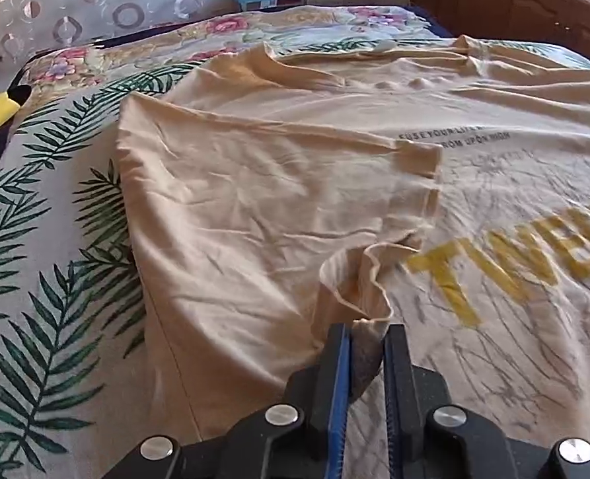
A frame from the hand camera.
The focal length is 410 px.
What distance is there between the surface at (130, 240) and the surface at (429, 145)? [centimetres]
Answer: 17.1 cm.
how far past the surface at (474, 454) is the surface at (331, 31), depth-wise
[centimetres]
Answer: 108.5 cm.
What's the length of the vector from the surface at (474, 454) to the surface at (331, 31)? [centimetres]
Answer: 128.2 cm.
Would you say the surface at (516, 60) or the surface at (189, 281) is farther from the camera?
Answer: The surface at (516, 60).
For this image, determine the depth of the surface at (117, 392). [centimetres]
Answer: 14.3 cm.
Checking: how far is the surface at (429, 145) from my camera right now? [centimetres]
Answer: 22.5 cm.
Please estimate how far the surface at (117, 392) lies from the surface at (516, 60). [centimetres]
Answer: 42.5 cm.
